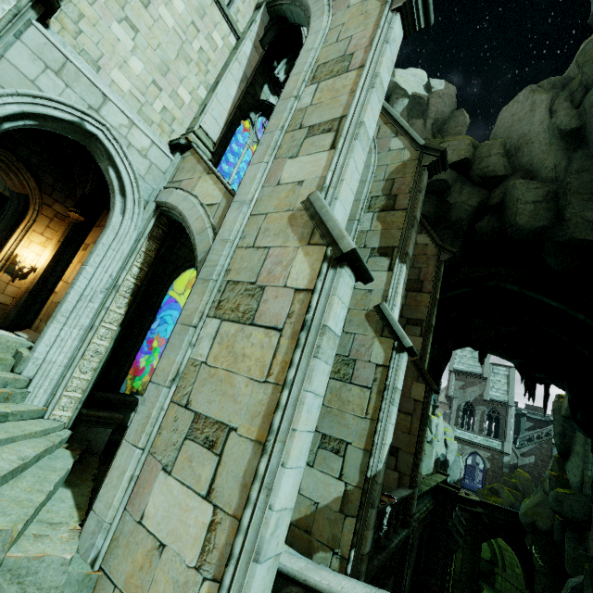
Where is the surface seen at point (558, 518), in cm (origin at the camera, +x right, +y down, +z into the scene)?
(2102, 1782, 2381)

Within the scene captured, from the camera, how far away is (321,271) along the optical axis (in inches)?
154

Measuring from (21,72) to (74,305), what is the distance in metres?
4.43

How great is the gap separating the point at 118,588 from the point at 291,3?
1391 cm

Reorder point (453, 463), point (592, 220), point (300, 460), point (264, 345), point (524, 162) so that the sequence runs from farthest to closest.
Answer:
point (453, 463)
point (524, 162)
point (592, 220)
point (264, 345)
point (300, 460)

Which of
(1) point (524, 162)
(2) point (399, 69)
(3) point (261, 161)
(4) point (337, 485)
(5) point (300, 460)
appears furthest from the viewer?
(2) point (399, 69)

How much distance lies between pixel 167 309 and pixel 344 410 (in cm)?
859

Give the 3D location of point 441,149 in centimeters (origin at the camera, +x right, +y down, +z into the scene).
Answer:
(446, -452, 912)

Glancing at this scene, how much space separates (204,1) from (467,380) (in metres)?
53.1

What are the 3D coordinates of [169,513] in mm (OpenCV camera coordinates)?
(-1531, 2611, 3562)

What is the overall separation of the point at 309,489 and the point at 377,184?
29.7 ft

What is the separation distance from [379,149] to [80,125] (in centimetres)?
881

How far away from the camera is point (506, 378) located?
45.8 metres

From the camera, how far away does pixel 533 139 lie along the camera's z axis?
1334 centimetres

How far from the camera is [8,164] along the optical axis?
9.63 meters

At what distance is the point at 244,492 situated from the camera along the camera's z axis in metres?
3.23

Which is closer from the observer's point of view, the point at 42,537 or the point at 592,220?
the point at 42,537

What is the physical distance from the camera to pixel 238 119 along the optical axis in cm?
1000

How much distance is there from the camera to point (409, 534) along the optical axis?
10305 millimetres

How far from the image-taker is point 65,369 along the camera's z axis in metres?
6.28

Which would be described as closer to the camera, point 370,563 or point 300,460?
point 300,460

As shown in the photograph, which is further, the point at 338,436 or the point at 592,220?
the point at 592,220

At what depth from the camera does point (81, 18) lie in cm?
638
